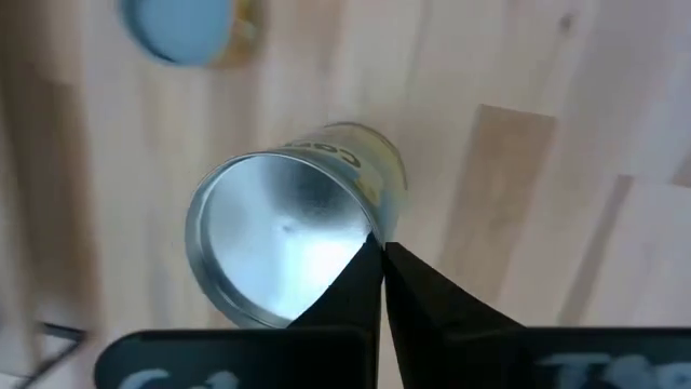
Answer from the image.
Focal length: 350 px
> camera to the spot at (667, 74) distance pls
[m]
0.190 m
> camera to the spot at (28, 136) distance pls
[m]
0.258 m
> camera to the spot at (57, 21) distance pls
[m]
0.229 m
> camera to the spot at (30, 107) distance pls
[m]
0.251 m
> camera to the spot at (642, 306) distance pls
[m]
0.231 m
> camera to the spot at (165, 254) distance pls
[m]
0.273 m
